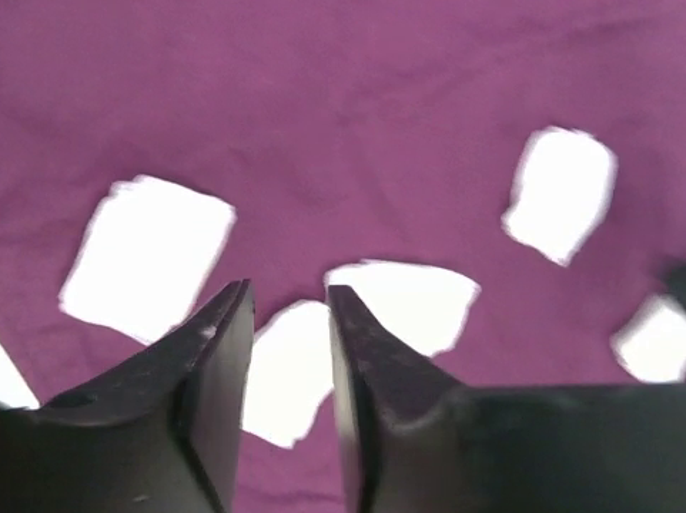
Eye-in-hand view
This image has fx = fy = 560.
The lateral move that lines the hand up with the dark purple cloth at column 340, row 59 is 2.0 centimetres to the right.
Along the tool axis, the dark purple cloth sits beyond the tool tip by 14.7 centimetres.
